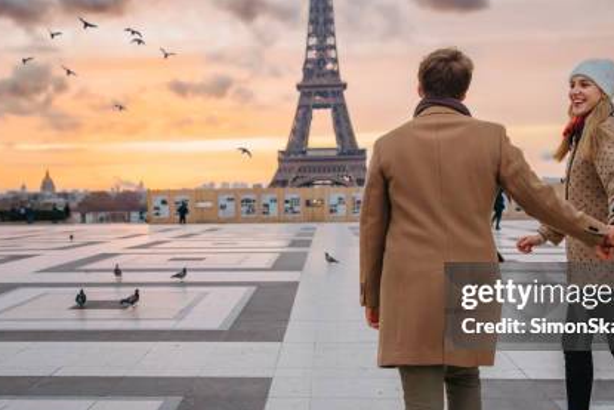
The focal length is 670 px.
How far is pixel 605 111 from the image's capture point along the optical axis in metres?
2.82

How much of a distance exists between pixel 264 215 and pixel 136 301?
2448cm

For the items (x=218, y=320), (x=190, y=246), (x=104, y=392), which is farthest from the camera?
(x=190, y=246)

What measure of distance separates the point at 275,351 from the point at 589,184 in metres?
2.96

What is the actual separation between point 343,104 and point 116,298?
55968mm

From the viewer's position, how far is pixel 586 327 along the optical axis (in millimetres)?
2904

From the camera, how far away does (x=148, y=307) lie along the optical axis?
7263 mm

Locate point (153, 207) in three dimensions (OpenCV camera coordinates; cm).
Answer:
(-699, 13, 3113)

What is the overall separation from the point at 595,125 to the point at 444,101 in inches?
35.3

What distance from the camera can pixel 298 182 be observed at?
2220 inches

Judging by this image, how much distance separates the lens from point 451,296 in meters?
2.25

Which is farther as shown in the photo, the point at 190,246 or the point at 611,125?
the point at 190,246

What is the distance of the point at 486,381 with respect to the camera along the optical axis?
13.9 ft

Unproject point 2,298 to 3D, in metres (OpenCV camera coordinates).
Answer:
(-3.50, 1.08, 8.01)

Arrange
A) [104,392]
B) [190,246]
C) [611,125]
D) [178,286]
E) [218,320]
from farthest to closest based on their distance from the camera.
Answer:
[190,246], [178,286], [218,320], [104,392], [611,125]

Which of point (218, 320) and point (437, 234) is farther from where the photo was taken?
point (218, 320)

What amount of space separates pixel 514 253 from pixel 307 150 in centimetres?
4712

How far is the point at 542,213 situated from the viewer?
7.68ft

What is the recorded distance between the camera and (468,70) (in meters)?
2.38

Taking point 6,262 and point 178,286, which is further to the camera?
point 6,262

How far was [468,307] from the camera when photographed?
227cm

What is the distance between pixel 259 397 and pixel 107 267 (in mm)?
7870

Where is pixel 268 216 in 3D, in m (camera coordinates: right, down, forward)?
(-1.78, 0.55, 31.49)
